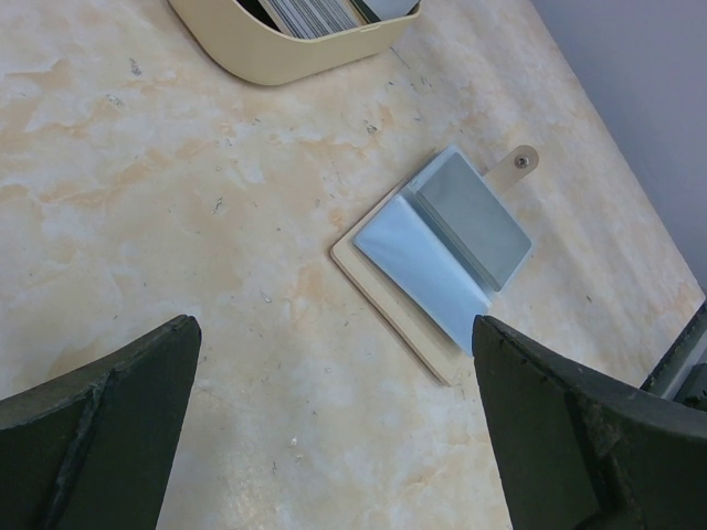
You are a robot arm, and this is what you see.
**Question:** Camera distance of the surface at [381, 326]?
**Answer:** Roughly 26.6cm from the viewpoint.

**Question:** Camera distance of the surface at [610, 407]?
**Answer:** Roughly 8.0cm from the viewpoint.

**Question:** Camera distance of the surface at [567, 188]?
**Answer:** Roughly 48.8cm from the viewpoint.

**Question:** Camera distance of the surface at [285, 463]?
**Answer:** Roughly 20.3cm from the viewpoint.

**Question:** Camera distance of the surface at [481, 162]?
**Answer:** Roughly 40.4cm from the viewpoint.

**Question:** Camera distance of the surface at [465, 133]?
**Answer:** Roughly 40.9cm from the viewpoint.

